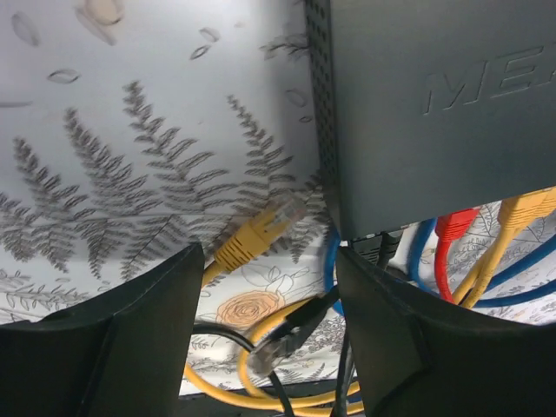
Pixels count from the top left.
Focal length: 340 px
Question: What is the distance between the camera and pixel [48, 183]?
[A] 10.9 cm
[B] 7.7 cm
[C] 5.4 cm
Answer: A

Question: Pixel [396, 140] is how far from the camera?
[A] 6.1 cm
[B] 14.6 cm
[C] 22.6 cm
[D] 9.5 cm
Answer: D

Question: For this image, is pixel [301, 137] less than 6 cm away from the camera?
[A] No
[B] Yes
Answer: A

